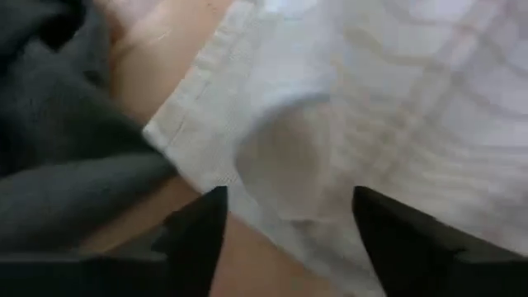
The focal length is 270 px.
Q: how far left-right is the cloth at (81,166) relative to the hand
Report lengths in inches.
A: 4.2 in left.
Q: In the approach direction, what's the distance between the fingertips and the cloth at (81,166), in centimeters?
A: Still 3.1 cm.
